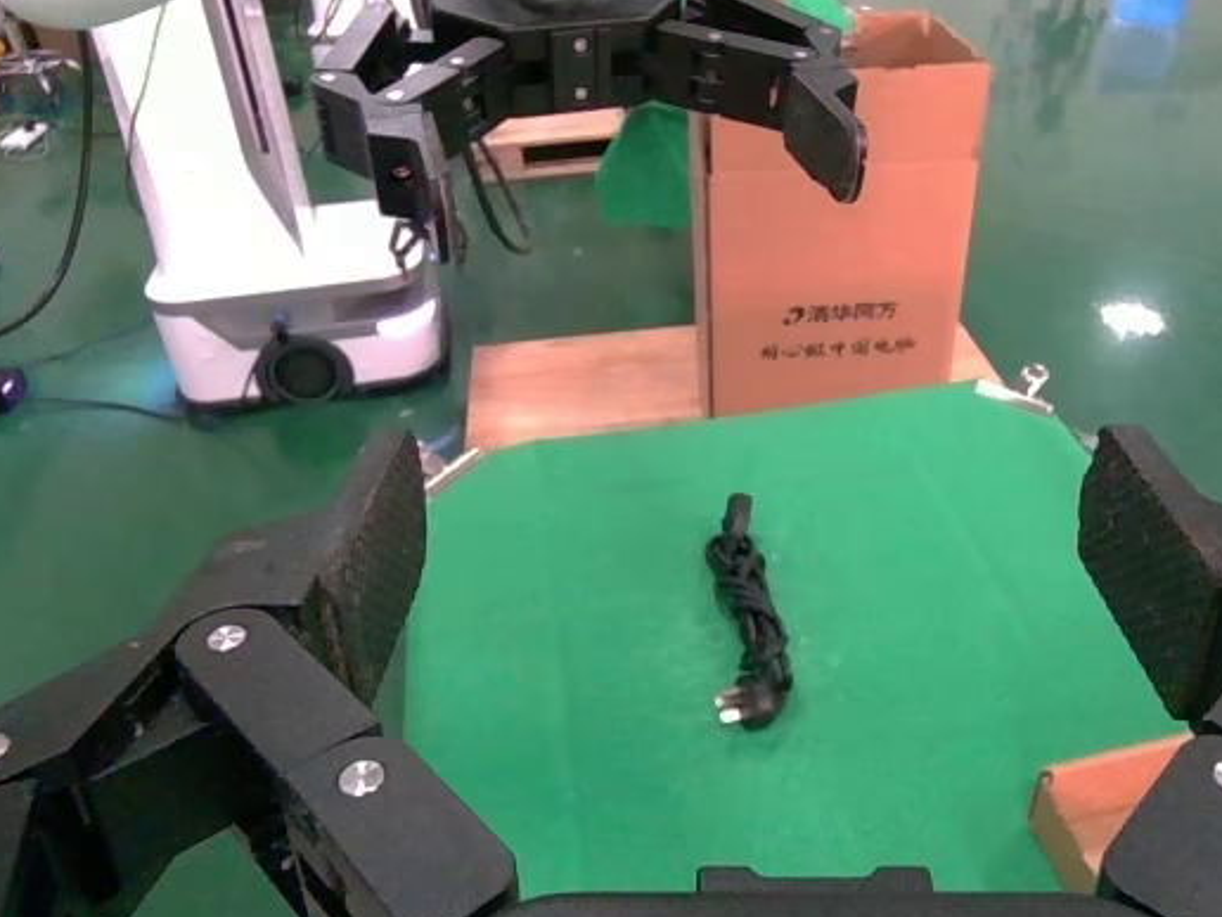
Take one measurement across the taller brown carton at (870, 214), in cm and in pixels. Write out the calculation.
Real size ≈ 37.4 cm
Edge pixels: (704, 214), (972, 214)
Size in pixels = 972 − 704 = 268 px
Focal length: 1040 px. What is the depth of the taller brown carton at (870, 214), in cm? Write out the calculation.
Distance from the camera = focal length × real size / size in pixels = 1040 × 37.4 / 268 = 145.1 cm
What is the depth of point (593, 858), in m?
0.607
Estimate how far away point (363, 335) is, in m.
2.096
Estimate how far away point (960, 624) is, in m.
0.747
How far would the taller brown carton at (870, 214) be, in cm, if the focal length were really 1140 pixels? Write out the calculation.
Distance from the camera = focal length × real size / size in pixels = 1140 × 37.4 / 268 = 159.1 cm
